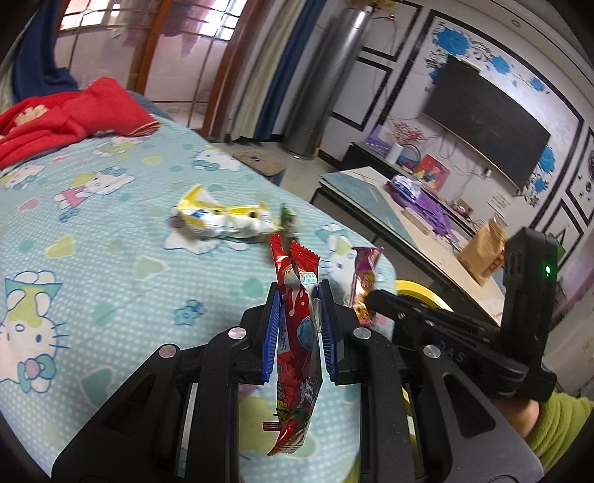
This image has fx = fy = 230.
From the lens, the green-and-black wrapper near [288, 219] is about 24.7 cm away.
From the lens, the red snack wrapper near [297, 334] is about 9.8 cm away.
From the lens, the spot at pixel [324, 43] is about 169.6 cm away.
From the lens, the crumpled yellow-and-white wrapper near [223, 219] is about 22.4 cm away.
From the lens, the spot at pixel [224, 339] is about 7.2 cm away.
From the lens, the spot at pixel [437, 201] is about 164.5 cm away.
